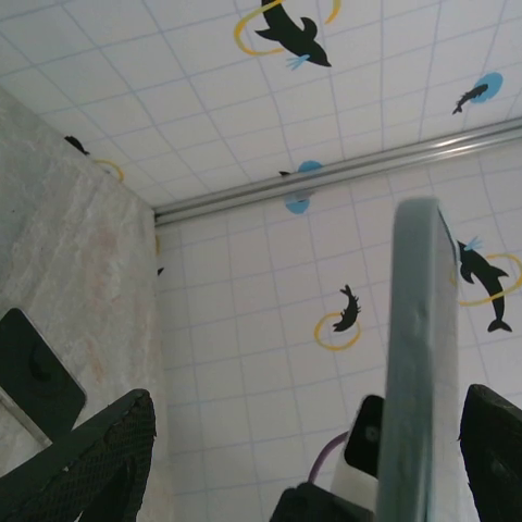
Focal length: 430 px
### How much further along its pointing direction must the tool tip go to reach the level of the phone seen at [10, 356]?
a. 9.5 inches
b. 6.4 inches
a. 9.5 inches

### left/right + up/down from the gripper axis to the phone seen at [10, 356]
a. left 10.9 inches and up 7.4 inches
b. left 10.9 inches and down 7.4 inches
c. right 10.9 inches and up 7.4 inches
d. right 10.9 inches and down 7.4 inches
b. left 10.9 inches and down 7.4 inches

